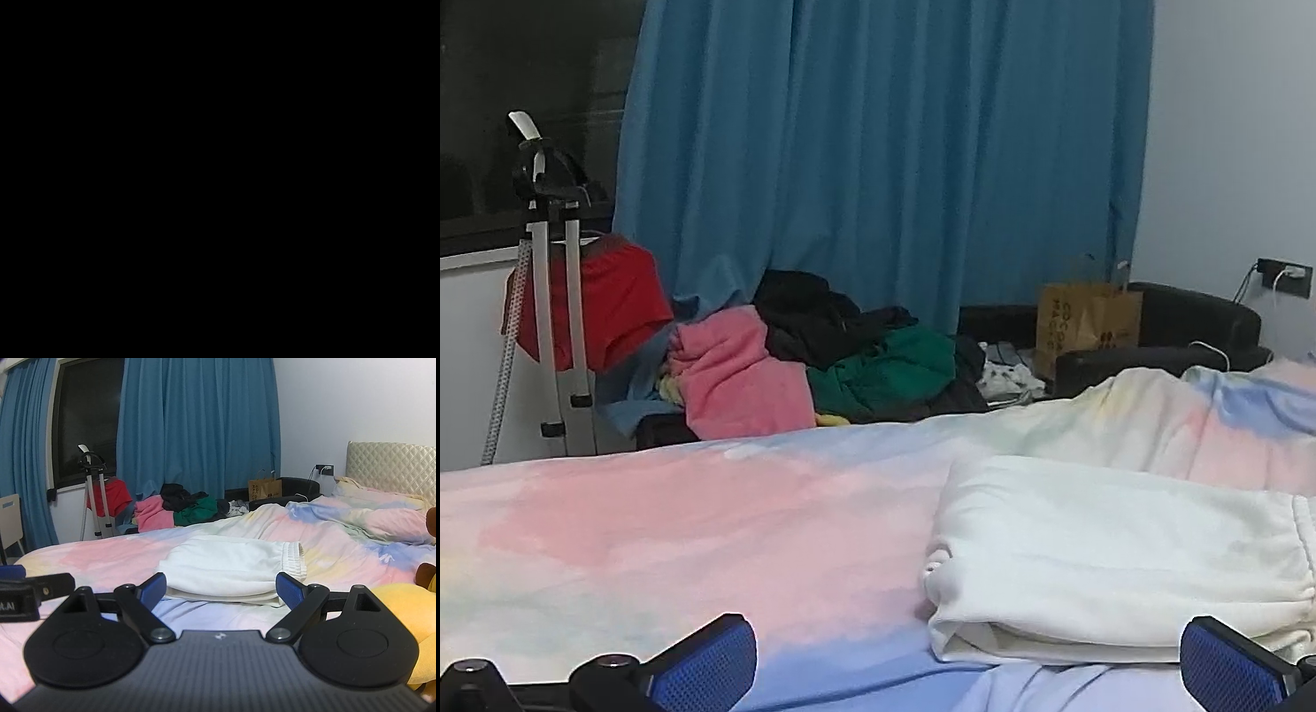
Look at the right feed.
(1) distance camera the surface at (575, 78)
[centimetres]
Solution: 174.7 cm
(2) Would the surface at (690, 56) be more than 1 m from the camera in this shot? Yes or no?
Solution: Yes
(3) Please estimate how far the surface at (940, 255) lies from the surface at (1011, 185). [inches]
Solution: 14.3 in
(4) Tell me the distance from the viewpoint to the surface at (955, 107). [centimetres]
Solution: 204.2 cm
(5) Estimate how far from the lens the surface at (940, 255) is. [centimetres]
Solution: 211.2 cm
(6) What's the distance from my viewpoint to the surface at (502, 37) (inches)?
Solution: 64.8 in
